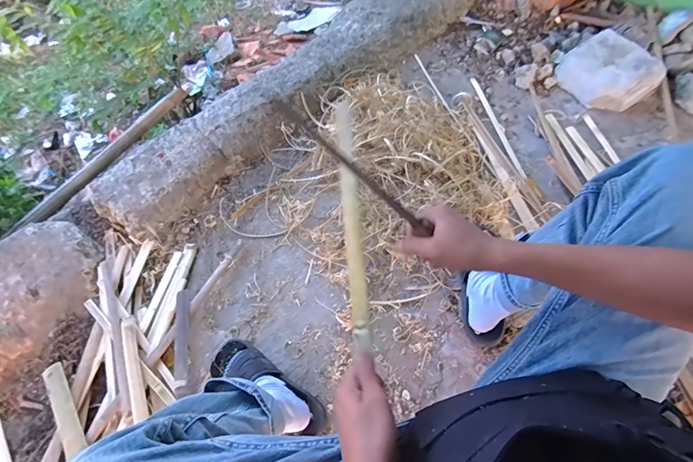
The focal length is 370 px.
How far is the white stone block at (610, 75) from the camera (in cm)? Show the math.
Endpoints: (572, 49), (644, 98)
Real size ≈ 26.1 cm
Apparent size = √((644 - 572)² + (98 - 49)²) = 87 px
Depth = focal length · real size / apparent size = 370 · 26.1 / 87 = 111.0 cm
